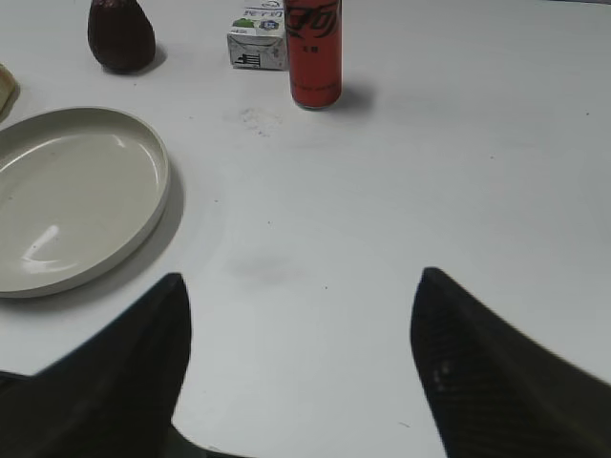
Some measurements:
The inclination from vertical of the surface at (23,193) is 87 degrees.
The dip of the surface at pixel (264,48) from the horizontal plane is 88 degrees.
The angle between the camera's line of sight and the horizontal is 54 degrees.
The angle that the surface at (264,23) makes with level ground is 3 degrees.
